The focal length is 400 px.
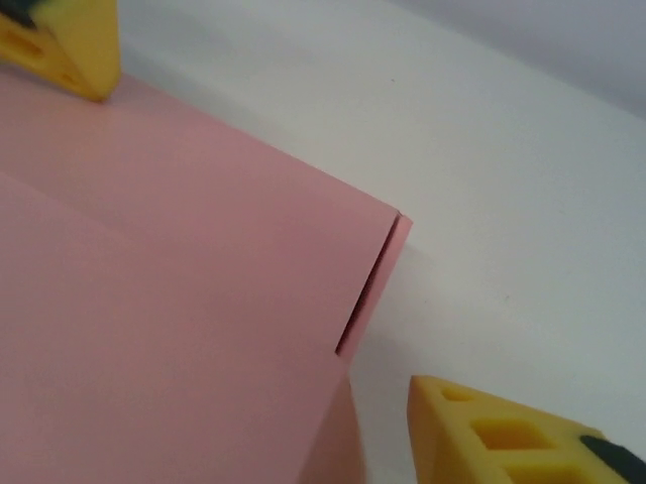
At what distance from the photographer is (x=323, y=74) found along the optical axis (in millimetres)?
298

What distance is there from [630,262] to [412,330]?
0.165m

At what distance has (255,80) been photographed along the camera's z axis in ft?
0.887

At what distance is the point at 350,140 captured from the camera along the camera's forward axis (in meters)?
0.251

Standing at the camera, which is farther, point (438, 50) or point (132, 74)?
point (438, 50)

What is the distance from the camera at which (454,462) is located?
2.42 inches

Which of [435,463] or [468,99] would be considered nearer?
[435,463]

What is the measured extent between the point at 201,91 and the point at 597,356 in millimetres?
263

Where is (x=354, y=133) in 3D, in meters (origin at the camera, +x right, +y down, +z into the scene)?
(0.020, -0.070, 0.257)

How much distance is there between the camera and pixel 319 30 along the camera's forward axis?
1.136 feet

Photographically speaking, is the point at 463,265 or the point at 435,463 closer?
the point at 435,463

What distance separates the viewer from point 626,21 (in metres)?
0.390

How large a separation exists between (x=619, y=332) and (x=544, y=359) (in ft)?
0.182

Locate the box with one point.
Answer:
(172, 304)

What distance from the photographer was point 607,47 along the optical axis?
1.342ft

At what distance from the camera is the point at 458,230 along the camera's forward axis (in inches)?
8.69

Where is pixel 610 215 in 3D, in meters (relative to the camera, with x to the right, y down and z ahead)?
(0.195, -0.018, 0.267)

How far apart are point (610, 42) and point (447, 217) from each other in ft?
1.142
